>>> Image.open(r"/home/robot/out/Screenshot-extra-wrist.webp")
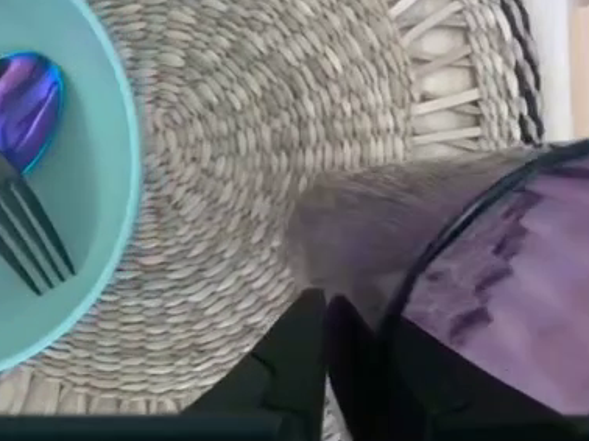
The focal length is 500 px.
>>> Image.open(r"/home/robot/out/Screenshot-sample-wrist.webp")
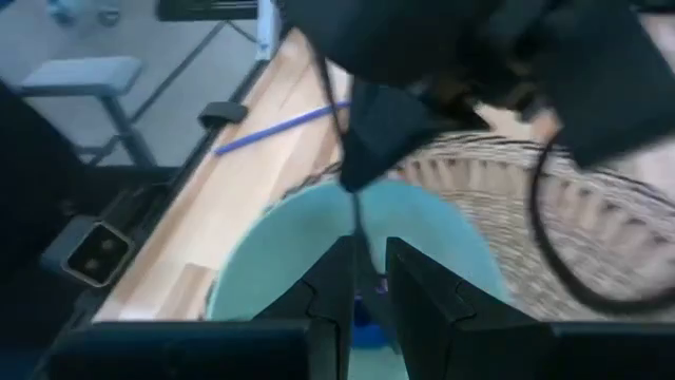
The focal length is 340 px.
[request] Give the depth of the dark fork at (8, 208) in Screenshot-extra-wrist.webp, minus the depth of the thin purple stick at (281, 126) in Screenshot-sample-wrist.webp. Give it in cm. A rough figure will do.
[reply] -18 cm
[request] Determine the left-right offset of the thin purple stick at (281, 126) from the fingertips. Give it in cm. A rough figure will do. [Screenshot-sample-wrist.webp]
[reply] 7 cm to the left
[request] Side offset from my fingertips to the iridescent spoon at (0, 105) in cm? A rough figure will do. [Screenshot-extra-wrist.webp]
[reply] 12 cm to the left
